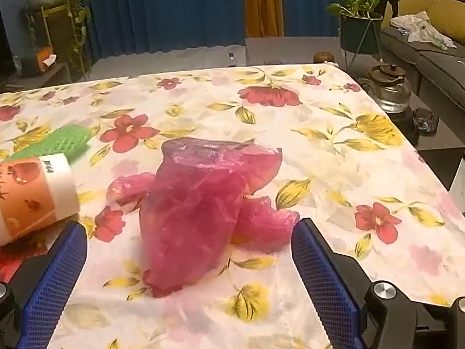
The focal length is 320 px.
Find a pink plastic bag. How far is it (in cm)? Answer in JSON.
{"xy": [189, 213], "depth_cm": 18.6}
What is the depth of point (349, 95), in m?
0.394
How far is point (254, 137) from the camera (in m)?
0.334
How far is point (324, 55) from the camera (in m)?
1.316
